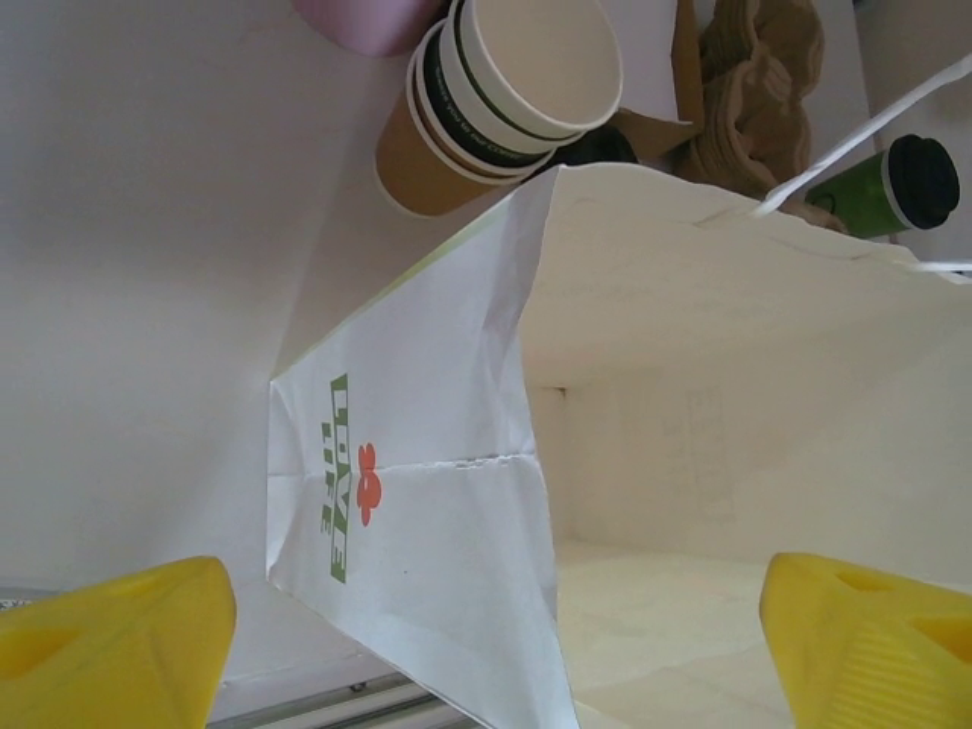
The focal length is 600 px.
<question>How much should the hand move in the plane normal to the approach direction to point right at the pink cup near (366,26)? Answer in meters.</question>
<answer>The in-plane displacement from the gripper axis to the pink cup near (366,26) amounts to 0.079 meters to the left and 0.101 meters up.</answer>
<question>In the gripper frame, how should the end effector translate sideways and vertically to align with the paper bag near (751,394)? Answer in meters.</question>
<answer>Go 0.130 meters to the right and 0.072 meters down.</answer>
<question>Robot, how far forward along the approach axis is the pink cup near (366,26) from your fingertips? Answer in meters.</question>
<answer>Around 0.353 meters forward.</answer>
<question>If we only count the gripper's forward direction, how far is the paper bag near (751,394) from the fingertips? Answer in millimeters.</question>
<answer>196 millimeters.</answer>
